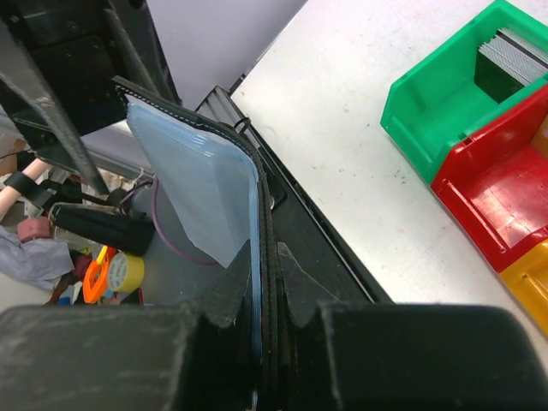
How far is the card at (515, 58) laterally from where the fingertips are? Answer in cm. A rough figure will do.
Right: 27 cm

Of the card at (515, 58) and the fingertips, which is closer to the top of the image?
The card at (515, 58)

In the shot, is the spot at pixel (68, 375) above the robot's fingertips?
No

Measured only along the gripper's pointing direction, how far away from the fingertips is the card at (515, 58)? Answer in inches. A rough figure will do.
11 in

